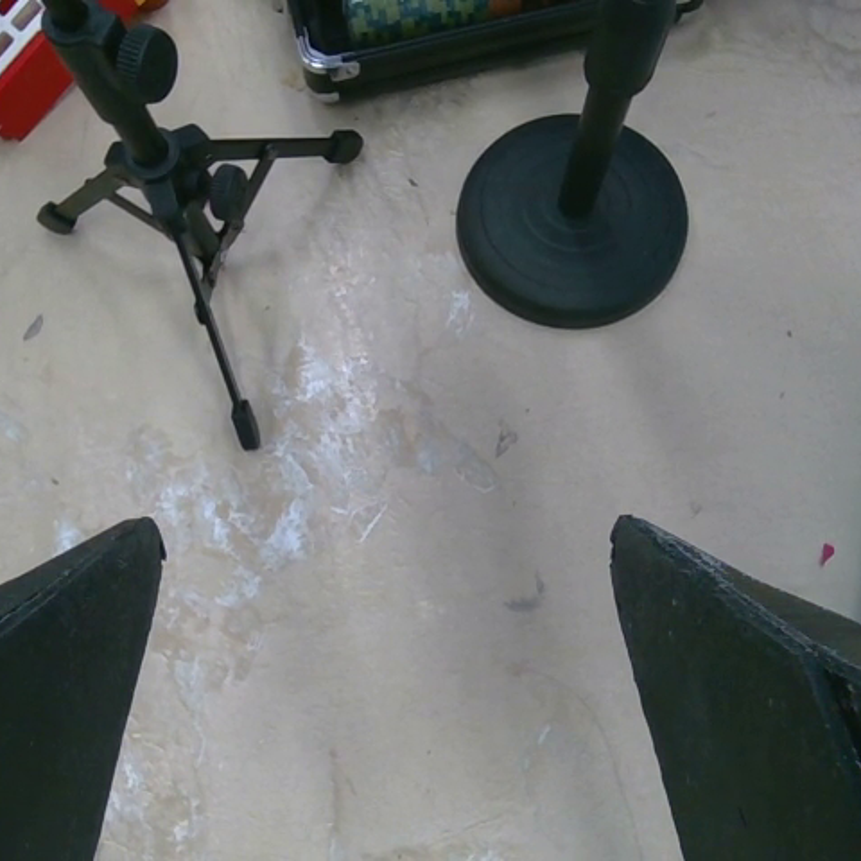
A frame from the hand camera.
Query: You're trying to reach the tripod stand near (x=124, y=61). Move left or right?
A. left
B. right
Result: A. left
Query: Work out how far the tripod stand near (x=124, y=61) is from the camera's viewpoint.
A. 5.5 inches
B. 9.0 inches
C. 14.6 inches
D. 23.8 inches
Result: B. 9.0 inches
